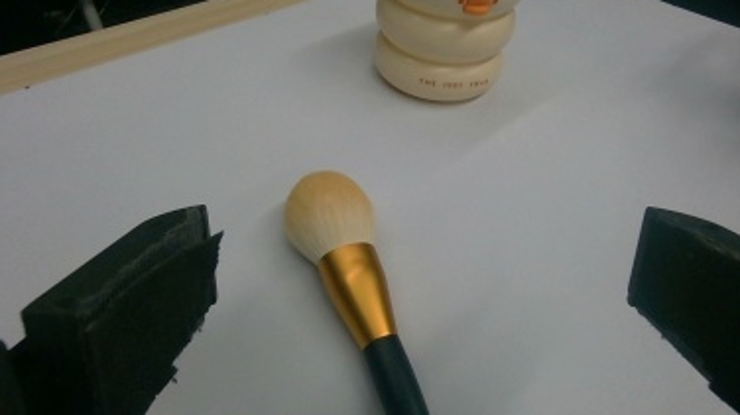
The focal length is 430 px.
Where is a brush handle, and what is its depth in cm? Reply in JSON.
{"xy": [394, 376], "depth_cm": 17.4}
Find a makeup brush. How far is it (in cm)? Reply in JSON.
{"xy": [329, 215], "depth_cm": 20.9}
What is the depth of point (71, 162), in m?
0.254
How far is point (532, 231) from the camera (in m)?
0.252
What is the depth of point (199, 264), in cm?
7.9
